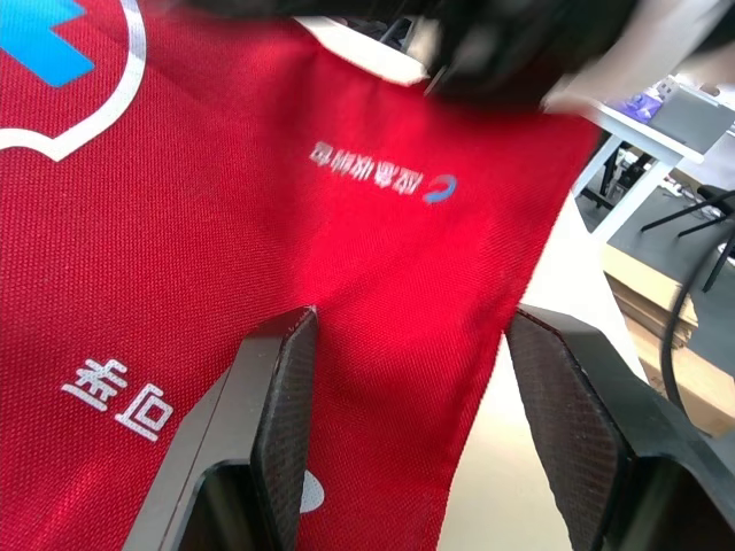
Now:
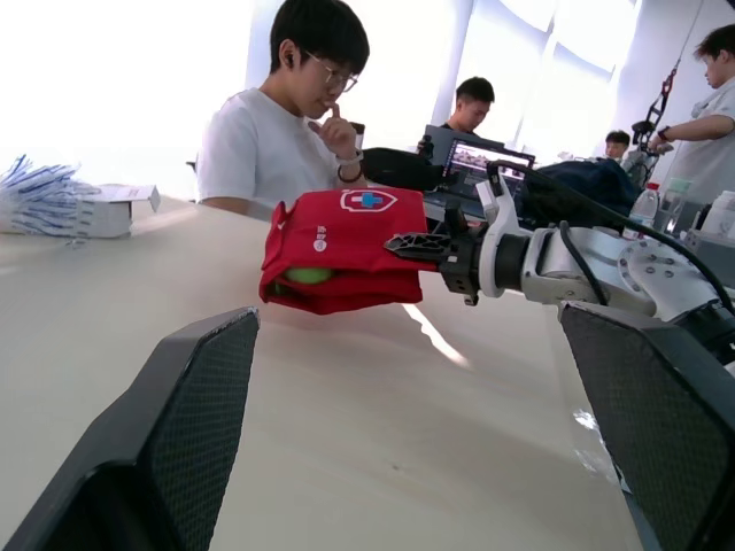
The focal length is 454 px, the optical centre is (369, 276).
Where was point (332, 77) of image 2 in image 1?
out of view
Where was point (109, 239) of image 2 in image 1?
out of view
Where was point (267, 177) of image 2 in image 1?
out of view
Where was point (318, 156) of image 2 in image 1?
out of view
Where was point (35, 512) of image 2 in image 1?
on the gripper
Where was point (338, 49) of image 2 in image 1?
out of view
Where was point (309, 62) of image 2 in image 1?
out of view
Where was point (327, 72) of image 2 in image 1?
out of view
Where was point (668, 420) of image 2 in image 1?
on the gripper
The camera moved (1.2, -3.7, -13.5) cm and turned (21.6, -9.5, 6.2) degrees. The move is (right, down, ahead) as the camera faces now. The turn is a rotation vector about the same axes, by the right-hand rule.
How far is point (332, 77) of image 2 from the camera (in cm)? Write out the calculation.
Match in image 1: out of view, so can't triangulate
Estimated depth ≈ 97.6 cm
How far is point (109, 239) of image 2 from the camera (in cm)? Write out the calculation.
Match in image 1: out of view, so can't triangulate
Estimated depth ≈ 54.1 cm
